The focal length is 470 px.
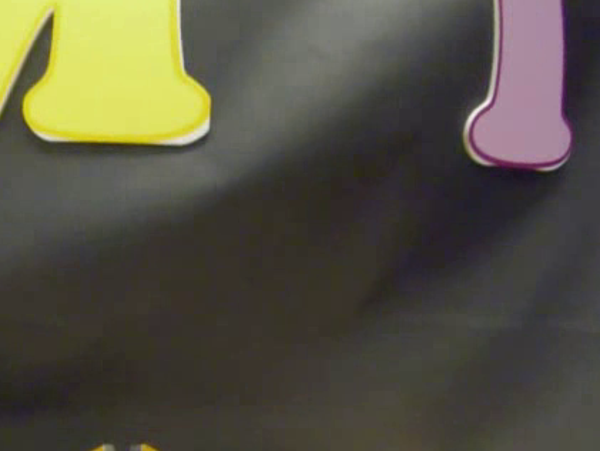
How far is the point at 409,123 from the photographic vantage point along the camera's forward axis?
0.35m

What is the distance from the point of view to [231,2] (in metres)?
0.32

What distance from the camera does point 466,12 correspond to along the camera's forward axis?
1.118ft

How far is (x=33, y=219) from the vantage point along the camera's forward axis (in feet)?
0.99

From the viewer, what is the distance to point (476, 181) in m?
0.37

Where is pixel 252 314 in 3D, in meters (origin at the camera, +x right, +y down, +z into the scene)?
(-0.036, 0.080, 0.359)

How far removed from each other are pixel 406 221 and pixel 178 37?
0.785ft

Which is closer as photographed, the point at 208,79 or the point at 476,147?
the point at 208,79

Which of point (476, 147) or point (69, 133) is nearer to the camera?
point (69, 133)

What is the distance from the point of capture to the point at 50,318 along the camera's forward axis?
316mm

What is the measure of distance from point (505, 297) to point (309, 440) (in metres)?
0.24

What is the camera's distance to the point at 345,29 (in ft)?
1.09

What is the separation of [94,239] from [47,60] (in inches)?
6.62

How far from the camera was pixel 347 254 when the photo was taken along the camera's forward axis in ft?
1.19

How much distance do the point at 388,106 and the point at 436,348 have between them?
240mm

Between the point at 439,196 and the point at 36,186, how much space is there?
0.32 meters

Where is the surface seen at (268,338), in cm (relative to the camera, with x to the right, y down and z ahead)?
(-2.2, 10.5, 36.7)

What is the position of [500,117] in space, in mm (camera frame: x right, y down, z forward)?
(181, -101, 357)

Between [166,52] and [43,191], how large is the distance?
155 mm

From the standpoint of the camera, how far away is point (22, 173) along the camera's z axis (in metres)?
0.30
